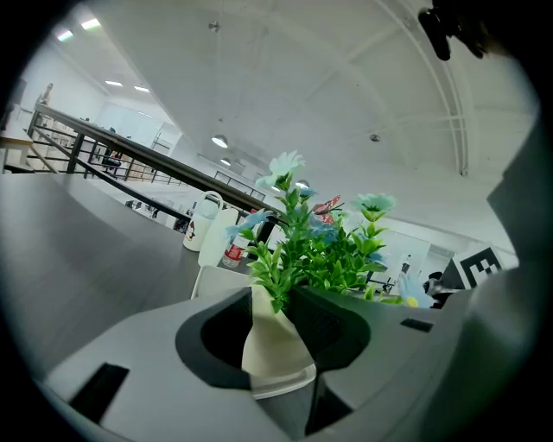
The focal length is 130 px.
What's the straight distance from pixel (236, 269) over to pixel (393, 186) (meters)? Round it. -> 3.81
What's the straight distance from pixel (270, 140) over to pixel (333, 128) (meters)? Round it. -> 2.28
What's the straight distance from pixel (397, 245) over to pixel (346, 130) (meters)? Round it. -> 3.84
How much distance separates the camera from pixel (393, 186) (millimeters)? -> 2537
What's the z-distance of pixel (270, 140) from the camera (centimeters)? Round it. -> 416
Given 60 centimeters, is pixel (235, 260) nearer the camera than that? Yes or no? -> Yes
